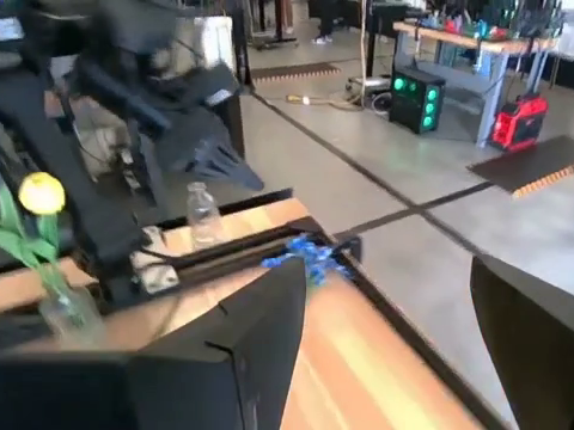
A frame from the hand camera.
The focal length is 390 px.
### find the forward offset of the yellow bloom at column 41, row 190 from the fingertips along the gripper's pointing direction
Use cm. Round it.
Roughly 29 cm.

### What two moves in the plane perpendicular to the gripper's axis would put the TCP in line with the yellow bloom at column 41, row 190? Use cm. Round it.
It's 33 cm left and 7 cm down.

